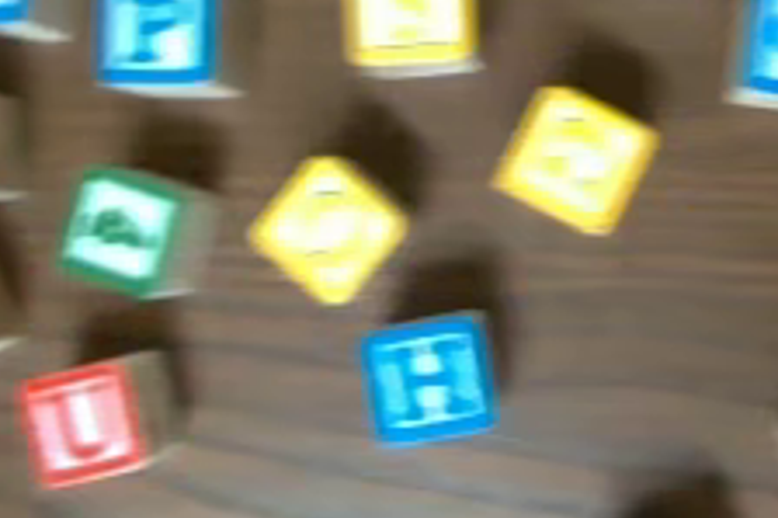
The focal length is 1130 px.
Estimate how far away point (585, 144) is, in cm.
29.2
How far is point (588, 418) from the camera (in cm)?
32.5
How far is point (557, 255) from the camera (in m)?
0.324
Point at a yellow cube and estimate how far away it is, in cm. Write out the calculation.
Pixel: (328, 227)
Edge pixels: (281, 189), (376, 265)
Span in pixels = √((376 - 281)² + (265 - 189)²) = 122 px
True span ≈ 3.3 cm
Distance = focal length × true span / span in pixels = 1130 × 3.3 / 122 = 30.6 cm
